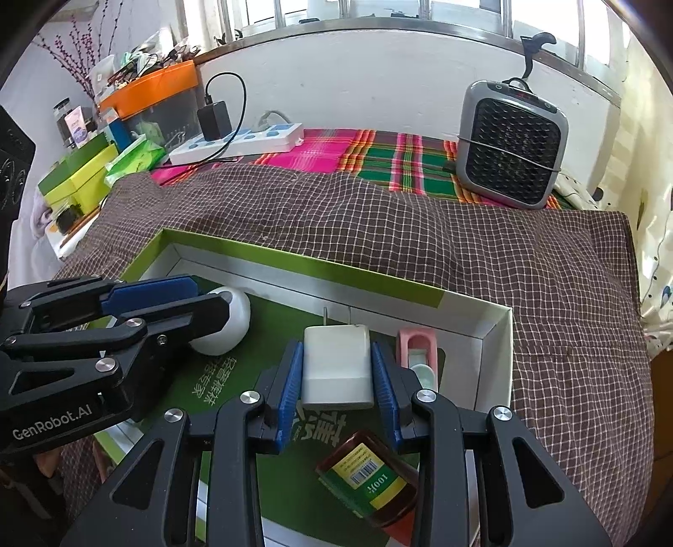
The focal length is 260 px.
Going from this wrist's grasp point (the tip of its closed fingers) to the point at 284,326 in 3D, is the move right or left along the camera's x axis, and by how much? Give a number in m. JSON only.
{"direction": "left", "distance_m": 0.030}

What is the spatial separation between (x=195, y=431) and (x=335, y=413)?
72mm

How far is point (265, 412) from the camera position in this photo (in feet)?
0.243

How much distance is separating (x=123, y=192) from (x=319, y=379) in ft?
1.334

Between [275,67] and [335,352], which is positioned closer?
[335,352]

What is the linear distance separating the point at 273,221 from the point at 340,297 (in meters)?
0.104

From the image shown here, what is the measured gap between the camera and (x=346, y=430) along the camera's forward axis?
111 mm

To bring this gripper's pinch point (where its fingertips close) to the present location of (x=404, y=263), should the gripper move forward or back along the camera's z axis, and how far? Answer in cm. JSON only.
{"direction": "forward", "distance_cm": 4.1}

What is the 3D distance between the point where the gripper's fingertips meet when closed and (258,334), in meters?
0.049

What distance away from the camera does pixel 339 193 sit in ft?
0.699

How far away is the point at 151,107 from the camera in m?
0.357

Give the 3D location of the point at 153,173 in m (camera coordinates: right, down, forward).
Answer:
(-0.353, -0.212, 0.381)

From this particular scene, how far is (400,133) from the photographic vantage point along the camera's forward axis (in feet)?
1.217

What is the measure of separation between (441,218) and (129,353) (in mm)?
214

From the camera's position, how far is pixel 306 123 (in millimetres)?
452

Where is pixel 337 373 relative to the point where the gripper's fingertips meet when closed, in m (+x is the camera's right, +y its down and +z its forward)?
(0.000, 0.003, -0.020)

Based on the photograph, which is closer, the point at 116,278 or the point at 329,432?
the point at 329,432

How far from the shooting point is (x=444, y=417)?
6.6 centimetres

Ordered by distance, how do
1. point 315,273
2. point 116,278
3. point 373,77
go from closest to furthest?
1. point 315,273
2. point 116,278
3. point 373,77

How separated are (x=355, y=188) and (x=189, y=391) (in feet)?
0.632

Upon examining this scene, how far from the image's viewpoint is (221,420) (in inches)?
2.53

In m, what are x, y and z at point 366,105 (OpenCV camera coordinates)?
(0.058, -0.318, 0.385)

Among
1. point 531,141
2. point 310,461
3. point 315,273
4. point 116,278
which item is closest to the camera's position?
point 310,461

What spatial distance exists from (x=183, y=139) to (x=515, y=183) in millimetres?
679

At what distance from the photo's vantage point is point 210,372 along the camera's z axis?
5.19 inches

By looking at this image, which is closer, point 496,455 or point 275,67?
point 496,455

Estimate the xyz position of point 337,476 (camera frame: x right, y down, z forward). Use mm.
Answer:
(1, 71, 75)
